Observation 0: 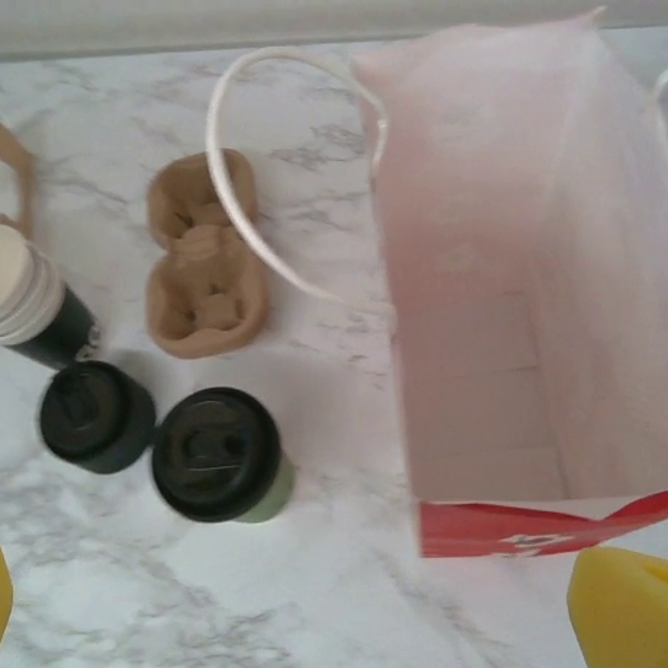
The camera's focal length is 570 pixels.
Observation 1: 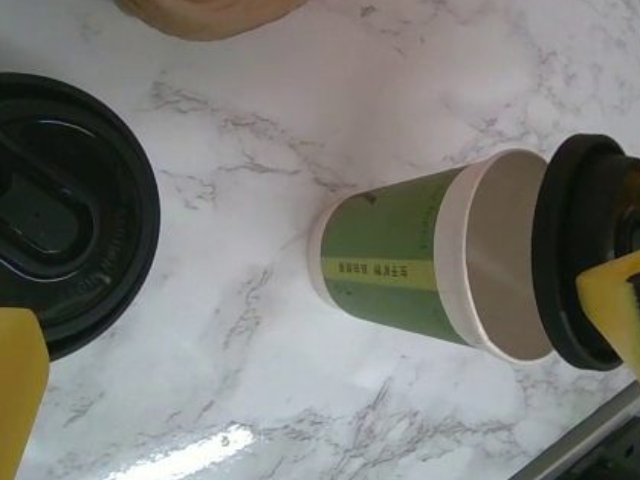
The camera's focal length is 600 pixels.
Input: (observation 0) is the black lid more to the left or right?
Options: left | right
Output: left
